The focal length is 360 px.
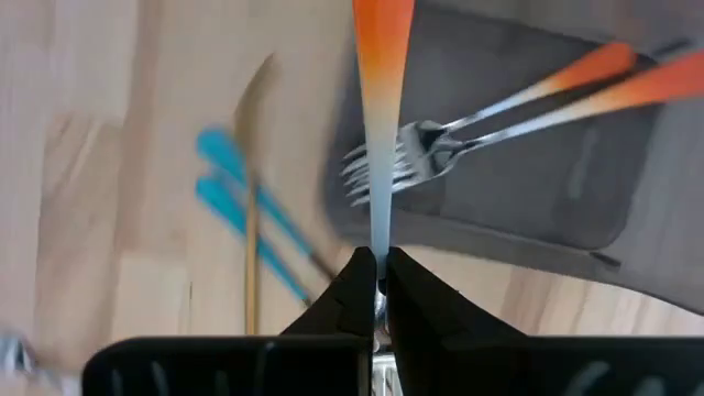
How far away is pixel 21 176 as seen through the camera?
218 mm

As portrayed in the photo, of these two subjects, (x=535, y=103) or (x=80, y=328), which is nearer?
(x=535, y=103)

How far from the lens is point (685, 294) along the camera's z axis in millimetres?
228

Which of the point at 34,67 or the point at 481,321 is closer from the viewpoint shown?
the point at 481,321

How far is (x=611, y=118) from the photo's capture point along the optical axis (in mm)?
213

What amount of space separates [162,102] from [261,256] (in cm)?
11.0

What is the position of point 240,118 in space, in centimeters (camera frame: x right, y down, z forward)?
(-6.6, -4.8, 21.4)

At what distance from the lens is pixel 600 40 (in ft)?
0.68

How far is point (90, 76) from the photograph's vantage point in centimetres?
21.1

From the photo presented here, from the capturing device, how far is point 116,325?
0.756 feet

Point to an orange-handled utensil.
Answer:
[380,66]

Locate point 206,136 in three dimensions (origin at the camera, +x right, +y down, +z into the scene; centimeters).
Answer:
(-8.7, -3.7, 21.5)

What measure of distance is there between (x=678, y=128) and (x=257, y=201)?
0.848 feet

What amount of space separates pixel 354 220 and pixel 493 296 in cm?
10.2

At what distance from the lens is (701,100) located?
212 millimetres

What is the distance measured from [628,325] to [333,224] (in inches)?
8.01

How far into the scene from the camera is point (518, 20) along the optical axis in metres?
0.21
